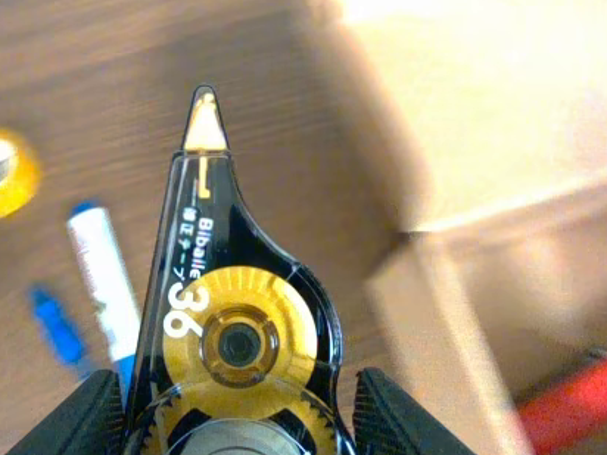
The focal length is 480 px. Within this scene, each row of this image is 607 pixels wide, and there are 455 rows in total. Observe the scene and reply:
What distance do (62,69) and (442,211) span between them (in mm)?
289

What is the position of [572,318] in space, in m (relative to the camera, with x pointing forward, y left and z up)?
(0.293, -0.152, -0.052)

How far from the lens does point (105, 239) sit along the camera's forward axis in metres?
0.28

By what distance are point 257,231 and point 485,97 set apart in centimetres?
18.3

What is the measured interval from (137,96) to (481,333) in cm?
27.1

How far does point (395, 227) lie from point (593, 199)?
102 millimetres

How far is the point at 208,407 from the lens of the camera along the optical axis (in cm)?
8.1

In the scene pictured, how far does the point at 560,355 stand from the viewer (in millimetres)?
287

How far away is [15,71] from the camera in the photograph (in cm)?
33.1

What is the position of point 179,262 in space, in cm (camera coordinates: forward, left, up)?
(8.6, 2.3, -0.6)

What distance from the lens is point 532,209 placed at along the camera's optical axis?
21.2cm

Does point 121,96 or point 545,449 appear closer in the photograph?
point 545,449

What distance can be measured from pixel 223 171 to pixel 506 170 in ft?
0.53

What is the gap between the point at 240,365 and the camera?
0.274 ft

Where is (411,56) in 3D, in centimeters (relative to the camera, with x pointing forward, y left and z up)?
(24.8, -5.3, 8.6)

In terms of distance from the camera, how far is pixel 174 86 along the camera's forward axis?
13.06 inches

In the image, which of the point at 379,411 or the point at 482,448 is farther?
the point at 482,448

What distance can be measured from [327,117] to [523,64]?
0.406 feet

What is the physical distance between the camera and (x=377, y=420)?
2.92 inches

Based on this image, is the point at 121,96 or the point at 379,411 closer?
the point at 379,411

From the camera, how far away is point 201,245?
3.42 inches

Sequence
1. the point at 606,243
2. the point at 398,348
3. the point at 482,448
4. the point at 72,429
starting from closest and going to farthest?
the point at 72,429 < the point at 482,448 < the point at 398,348 < the point at 606,243

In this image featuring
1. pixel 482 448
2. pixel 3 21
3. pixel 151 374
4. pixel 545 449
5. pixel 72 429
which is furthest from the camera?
pixel 3 21
